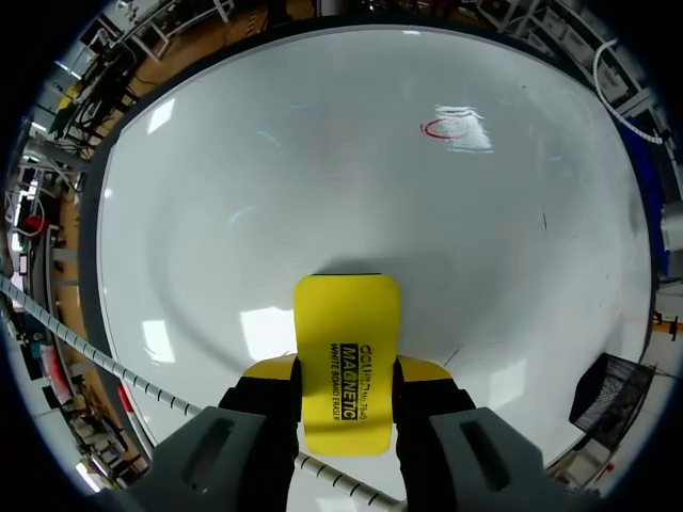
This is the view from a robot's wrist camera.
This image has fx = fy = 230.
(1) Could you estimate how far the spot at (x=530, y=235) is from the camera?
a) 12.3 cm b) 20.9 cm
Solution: a
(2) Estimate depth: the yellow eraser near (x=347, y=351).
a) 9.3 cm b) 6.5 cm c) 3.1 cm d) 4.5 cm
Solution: a
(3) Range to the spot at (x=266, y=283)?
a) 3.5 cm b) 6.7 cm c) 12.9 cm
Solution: c
